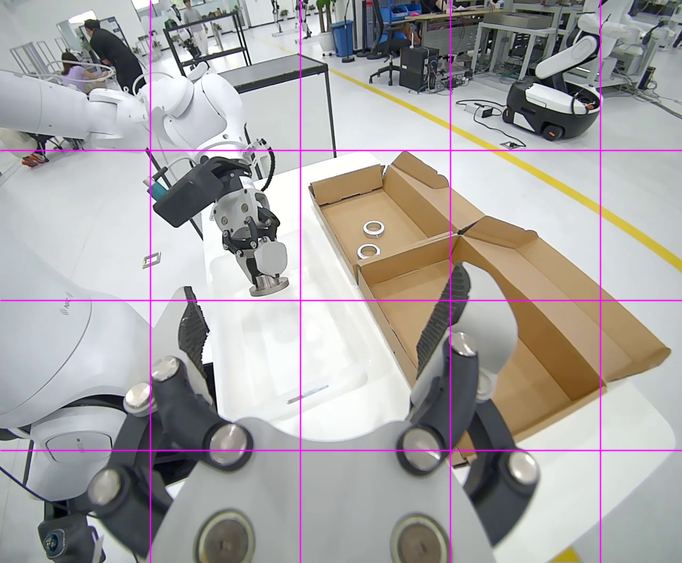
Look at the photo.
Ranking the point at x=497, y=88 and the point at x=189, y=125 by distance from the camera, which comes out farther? the point at x=497, y=88
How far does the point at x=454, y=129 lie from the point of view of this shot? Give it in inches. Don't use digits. ninety-three inches
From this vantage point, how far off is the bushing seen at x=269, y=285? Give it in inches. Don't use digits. fourteen inches
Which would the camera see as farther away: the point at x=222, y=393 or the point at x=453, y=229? the point at x=453, y=229
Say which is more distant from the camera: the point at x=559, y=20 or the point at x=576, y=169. the point at x=559, y=20
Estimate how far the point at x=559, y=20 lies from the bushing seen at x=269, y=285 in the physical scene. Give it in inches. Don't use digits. one hundred seventy-five inches
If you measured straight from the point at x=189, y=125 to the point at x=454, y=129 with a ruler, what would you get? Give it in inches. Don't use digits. one hundred six inches
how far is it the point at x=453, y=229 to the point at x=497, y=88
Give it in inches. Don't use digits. one hundred forty-two inches
